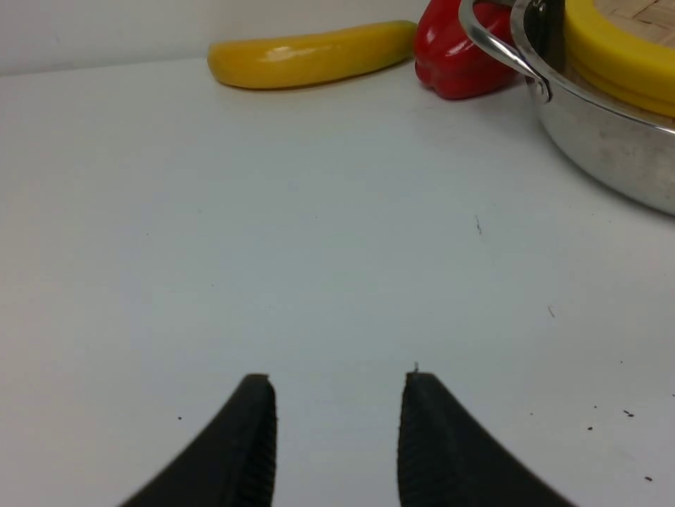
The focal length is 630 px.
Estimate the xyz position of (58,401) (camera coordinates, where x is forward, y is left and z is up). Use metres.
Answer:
(0.282, 0.125, -0.066)

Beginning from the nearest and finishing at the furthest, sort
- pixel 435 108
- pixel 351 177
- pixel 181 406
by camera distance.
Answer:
pixel 181 406 → pixel 351 177 → pixel 435 108

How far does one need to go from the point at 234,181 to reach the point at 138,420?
17.6cm

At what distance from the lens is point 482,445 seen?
0.293ft

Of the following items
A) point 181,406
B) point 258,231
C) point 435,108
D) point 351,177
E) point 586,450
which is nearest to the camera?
point 586,450

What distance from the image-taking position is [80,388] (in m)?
0.287

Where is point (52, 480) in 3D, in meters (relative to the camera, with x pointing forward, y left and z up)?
(0.254, 0.115, -0.091)

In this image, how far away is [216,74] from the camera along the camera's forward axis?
493 mm

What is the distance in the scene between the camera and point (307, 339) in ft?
0.991

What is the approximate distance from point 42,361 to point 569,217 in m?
0.285

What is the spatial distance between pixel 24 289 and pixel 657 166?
32.9cm

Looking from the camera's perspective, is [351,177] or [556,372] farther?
[351,177]

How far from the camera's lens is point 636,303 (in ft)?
1.013

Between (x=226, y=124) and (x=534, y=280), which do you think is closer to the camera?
(x=534, y=280)

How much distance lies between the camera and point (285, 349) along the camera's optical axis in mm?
298

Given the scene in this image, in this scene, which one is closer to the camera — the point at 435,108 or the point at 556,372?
the point at 556,372

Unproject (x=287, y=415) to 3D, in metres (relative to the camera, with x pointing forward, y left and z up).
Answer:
(0.271, 0.022, -0.070)

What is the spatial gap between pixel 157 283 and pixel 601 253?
23.4 cm

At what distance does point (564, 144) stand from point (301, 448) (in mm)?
230

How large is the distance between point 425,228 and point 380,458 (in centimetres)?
14.5

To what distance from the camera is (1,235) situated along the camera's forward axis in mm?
373

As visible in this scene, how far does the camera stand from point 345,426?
266 mm

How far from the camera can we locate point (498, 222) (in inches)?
14.10
